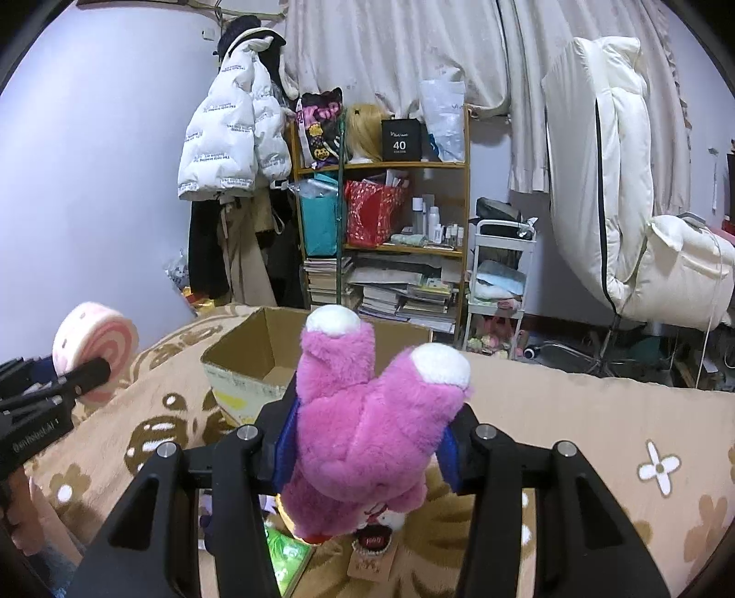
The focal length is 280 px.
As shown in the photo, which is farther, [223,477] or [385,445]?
[385,445]

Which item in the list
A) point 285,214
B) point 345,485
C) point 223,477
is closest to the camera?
point 223,477

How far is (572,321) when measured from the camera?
112.8cm

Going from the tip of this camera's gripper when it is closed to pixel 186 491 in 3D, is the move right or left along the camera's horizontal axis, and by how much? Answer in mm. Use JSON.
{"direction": "left", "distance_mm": 52}

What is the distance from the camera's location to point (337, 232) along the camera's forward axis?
106.4cm

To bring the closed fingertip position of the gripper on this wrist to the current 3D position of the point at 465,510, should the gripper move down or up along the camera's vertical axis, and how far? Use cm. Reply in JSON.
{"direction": "down", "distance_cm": 17.4}

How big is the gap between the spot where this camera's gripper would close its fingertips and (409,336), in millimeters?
232

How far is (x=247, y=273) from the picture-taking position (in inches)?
47.31

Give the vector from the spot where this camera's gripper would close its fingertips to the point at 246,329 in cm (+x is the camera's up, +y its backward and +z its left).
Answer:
(0.4, -23.4, 16.5)

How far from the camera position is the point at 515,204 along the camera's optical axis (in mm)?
1047

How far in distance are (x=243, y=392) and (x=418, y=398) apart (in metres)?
0.250

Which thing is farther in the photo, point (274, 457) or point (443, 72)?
point (443, 72)

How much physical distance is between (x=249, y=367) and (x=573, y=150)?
2.892ft

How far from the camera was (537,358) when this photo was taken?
3.363 ft

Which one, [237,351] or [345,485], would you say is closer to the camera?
[345,485]

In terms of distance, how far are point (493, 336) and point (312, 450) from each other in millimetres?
1072

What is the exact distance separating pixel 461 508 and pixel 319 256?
3.497 ft

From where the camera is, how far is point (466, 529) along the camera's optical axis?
0.201 meters

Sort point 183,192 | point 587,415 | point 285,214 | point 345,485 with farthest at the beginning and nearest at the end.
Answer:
point 285,214
point 183,192
point 587,415
point 345,485

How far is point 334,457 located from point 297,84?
1.487 meters

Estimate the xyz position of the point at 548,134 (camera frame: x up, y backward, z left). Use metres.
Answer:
(0.611, -0.724, -0.651)

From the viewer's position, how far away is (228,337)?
32.5cm

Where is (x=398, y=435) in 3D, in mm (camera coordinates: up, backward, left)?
(-39, -78, -9)

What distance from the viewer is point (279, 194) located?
3.992 feet

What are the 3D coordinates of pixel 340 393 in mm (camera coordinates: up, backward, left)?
(-28, -88, 8)

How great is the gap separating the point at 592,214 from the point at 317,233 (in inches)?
37.44

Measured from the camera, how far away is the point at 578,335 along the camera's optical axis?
43.78 inches
